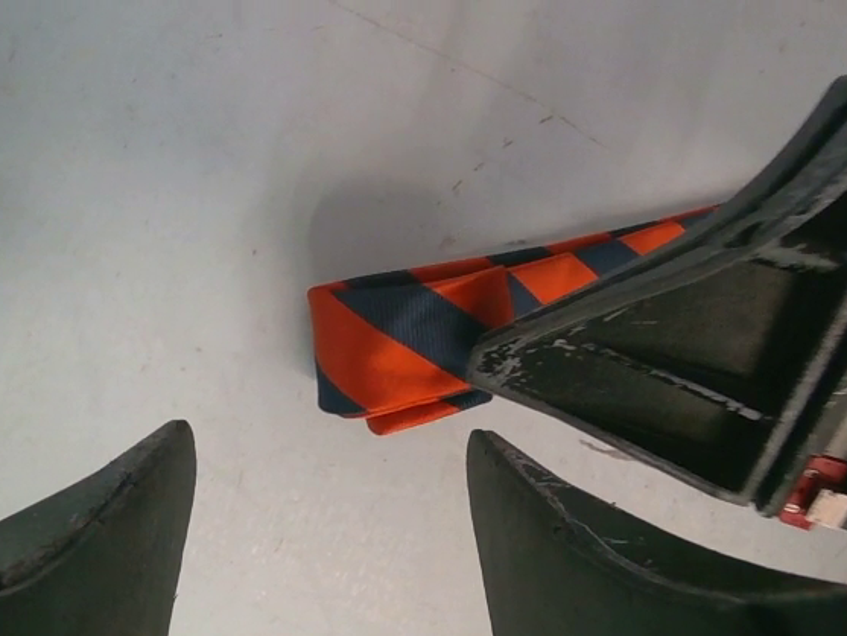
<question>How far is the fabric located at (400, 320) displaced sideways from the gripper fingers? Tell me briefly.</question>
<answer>For the fabric: 2.2 cm right.</answer>
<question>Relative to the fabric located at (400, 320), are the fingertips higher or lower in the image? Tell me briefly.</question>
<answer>In the image, the fingertips appear lower than the fabric located at (400, 320).</answer>
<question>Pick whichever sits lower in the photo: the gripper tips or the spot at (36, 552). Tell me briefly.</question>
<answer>In the photo, the spot at (36, 552) appears lower than the gripper tips.</answer>
